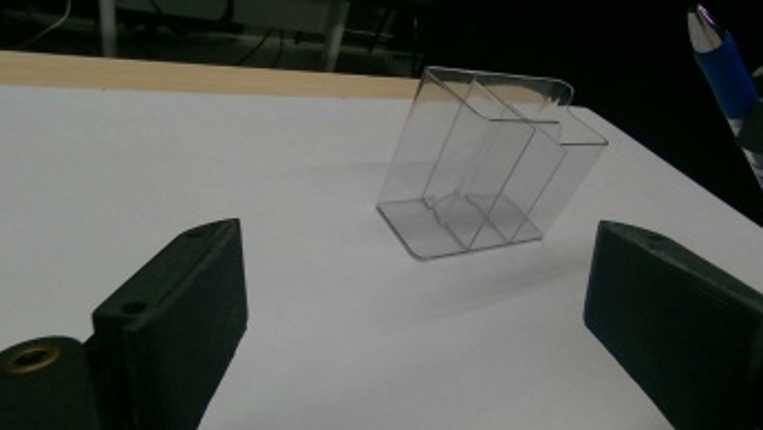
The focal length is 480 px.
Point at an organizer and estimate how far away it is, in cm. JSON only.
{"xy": [475, 162], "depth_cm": 26.0}
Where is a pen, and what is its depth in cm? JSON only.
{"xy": [739, 102], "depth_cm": 18.2}
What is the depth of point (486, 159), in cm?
26.3
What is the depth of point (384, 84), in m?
0.56
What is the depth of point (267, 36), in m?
2.08
